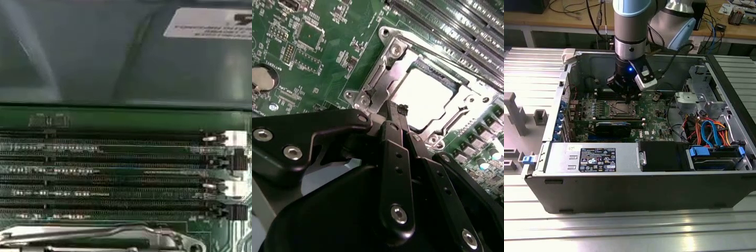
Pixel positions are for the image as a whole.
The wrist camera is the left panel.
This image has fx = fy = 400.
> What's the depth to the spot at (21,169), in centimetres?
17.6
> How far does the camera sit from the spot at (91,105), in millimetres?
182
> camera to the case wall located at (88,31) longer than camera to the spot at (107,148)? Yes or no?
No
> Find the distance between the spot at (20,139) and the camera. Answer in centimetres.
17.7
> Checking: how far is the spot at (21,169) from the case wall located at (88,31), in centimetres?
11.1
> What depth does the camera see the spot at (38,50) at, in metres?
0.098
